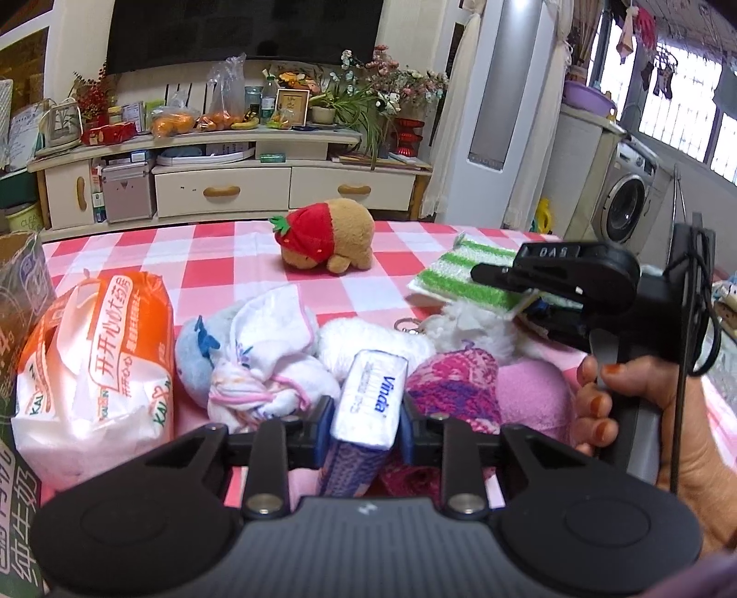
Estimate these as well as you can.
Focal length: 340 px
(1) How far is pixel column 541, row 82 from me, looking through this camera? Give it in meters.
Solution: 1.022
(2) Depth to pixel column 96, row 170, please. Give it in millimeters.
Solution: 882
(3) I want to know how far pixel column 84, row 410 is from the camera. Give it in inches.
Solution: 4.4
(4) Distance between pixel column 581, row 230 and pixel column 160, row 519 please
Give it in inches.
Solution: 77.2
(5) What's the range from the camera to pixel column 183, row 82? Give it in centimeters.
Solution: 100.6
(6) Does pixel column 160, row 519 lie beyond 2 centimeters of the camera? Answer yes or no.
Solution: Yes.
